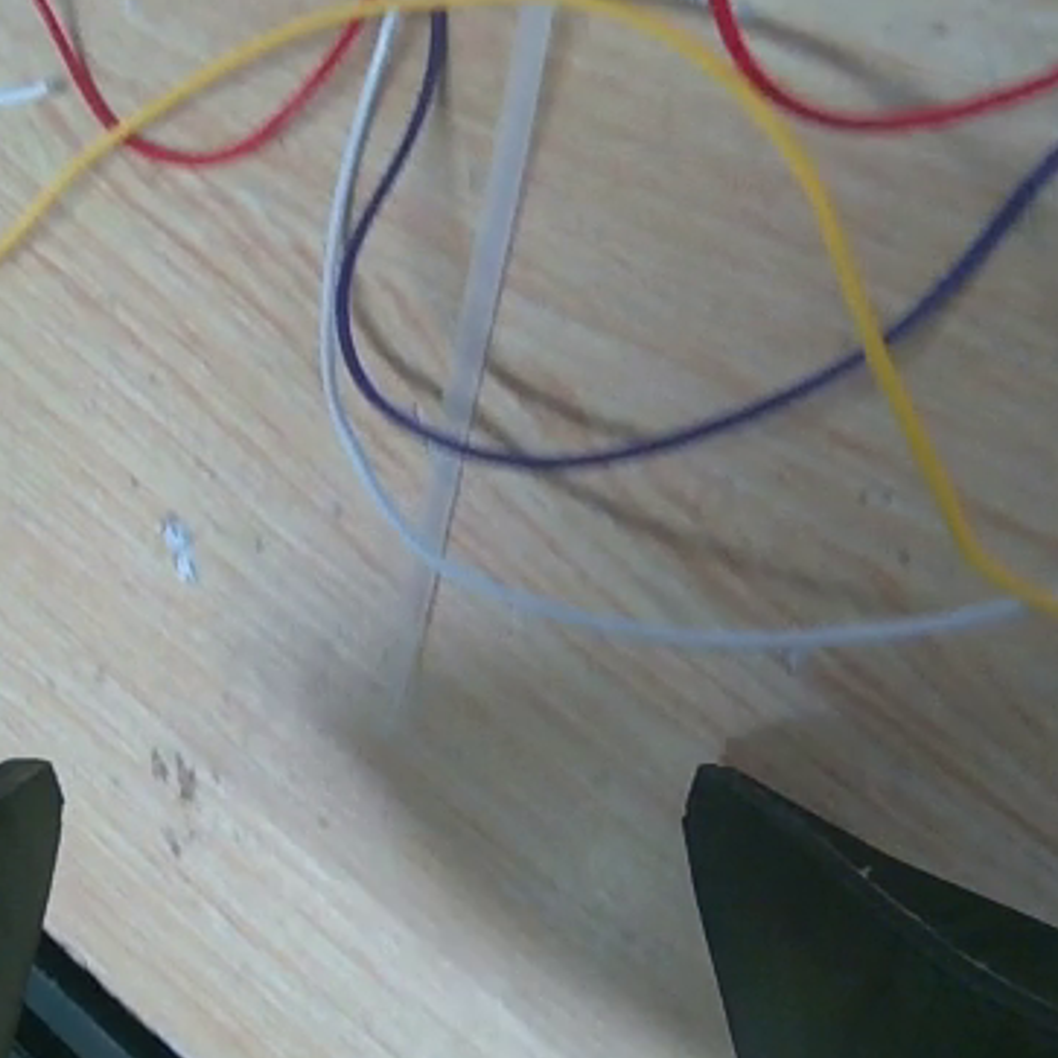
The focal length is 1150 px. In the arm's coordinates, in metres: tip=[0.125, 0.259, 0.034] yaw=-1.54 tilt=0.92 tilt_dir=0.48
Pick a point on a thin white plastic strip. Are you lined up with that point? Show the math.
Thin white plastic strip: pixel (511, 144)
Going straight down, the gripper lands at: (460, 761)
Gap right in the picture ≈ 0.009 m
Gap up in the picture ≈ 0.089 m
Picture right, in the arm's axes = (cos(yaw), sin(yaw)) = (cos(-1.54), sin(-1.54)) = (0.031, -1.000)
Picture up, in the arm's axes = (-sin(yaw), cos(yaw)) = (1.000, 0.031)
Move = gap right * picture right + gap up * picture up = 0.009 * (0.031, -1.000) + 0.089 * (1.000, 0.031) = (0.089, -0.006) m
New position = tip + move = (0.125, 0.259) + (0.089, -0.006) = (0.214, 0.253) m
Distance to move = sqrt(0.089^2 + (-0.006)^2) = 0.089 m
Lined up (within 0.02 m)? 0.089 >= 0.02, so no
